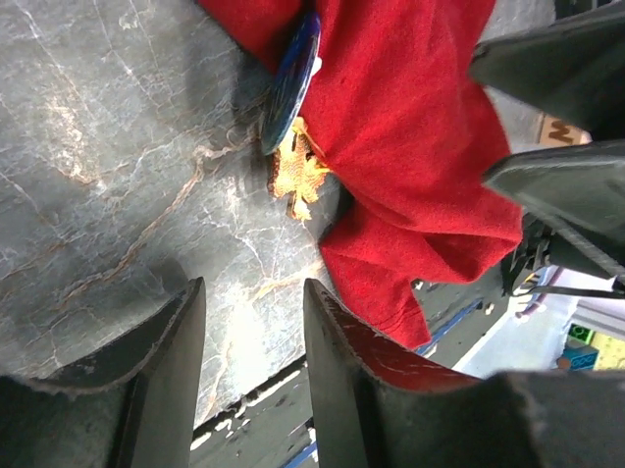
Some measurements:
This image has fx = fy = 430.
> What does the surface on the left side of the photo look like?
It is a grey, marble-patterned surface with pale and brownish veins.
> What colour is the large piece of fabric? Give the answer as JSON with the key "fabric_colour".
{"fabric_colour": "red"}
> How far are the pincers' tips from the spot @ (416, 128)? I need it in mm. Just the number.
83
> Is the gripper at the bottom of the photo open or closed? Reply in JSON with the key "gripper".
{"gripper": "open"}
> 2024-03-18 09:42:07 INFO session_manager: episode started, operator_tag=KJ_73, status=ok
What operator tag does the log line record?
The log line records the operator tag KJ_73.
